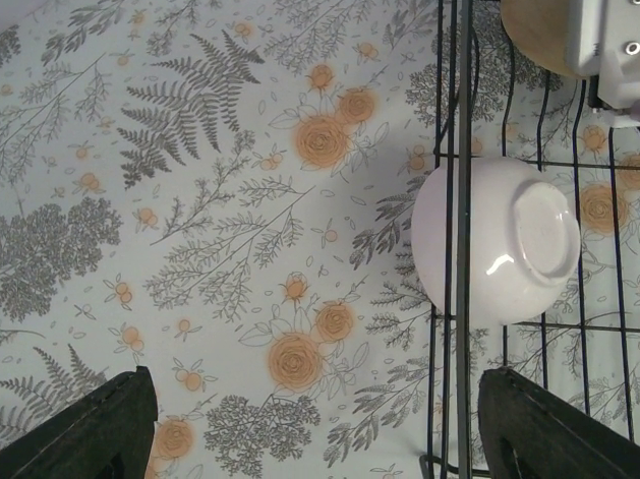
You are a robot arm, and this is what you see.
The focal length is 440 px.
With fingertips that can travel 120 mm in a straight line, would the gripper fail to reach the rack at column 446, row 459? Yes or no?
Yes.
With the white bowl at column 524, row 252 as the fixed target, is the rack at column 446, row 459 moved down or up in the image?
Up.
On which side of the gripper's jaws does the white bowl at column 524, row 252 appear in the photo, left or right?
Right.
